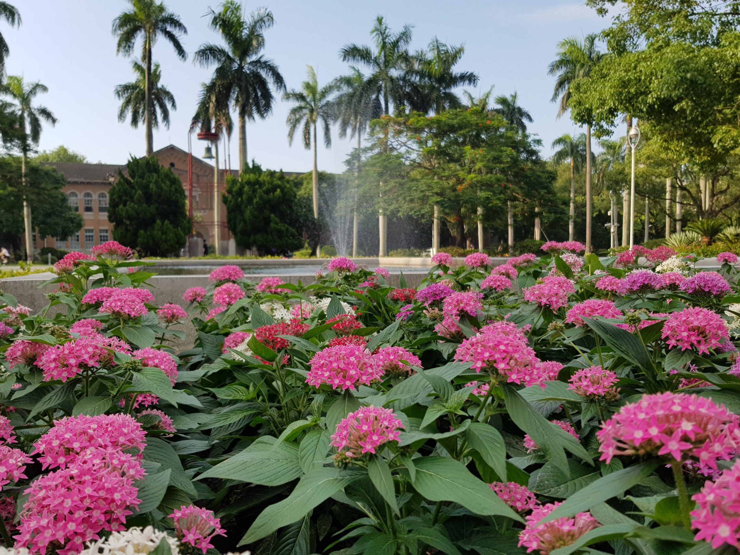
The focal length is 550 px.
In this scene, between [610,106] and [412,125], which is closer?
[610,106]

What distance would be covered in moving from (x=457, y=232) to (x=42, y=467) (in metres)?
27.2

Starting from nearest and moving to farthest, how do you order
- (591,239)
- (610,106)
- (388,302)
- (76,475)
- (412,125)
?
(76,475) → (388,302) → (610,106) → (412,125) → (591,239)

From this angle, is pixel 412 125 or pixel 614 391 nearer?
pixel 614 391

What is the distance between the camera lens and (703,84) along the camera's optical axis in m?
12.5

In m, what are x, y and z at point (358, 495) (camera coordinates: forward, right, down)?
(1.37, -0.03, 0.54)

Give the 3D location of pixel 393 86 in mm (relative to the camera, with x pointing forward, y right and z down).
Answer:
(31253, 1349, -10811)

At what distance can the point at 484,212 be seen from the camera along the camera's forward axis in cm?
2374

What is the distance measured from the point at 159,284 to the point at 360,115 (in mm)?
27651

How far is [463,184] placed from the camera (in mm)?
22249

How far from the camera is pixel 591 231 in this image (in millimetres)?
45027

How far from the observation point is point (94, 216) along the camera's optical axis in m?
57.8

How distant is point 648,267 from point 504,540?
3.19 meters

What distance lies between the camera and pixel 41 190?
31609mm

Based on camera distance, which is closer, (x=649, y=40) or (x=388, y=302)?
(x=388, y=302)

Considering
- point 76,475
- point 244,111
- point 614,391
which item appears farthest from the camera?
point 244,111

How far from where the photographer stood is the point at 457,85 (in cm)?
3310

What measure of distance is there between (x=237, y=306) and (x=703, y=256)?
8.93 m

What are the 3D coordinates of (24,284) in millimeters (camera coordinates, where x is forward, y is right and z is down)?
(6032, -3688, 80)

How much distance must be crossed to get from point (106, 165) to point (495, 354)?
69.2 metres

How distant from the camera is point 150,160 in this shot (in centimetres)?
2738

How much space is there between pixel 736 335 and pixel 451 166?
70.1 ft

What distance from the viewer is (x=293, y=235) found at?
3101 centimetres
